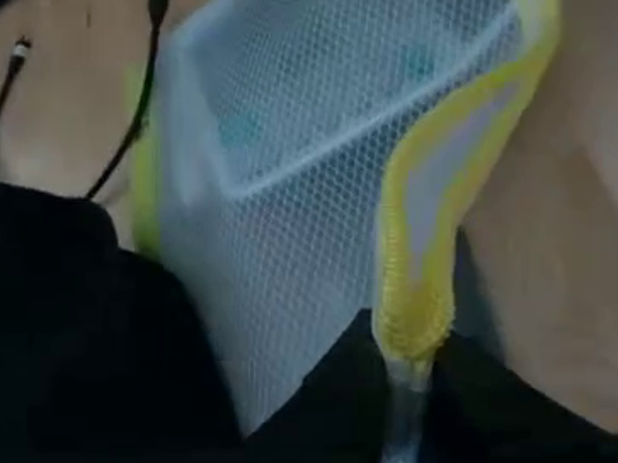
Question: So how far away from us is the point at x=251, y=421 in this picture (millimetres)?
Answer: 246

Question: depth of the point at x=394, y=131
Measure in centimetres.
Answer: 24.8

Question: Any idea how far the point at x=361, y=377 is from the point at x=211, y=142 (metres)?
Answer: 0.253

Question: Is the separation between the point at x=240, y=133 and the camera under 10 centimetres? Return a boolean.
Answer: false

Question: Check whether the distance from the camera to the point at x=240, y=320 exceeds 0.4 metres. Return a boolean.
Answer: false

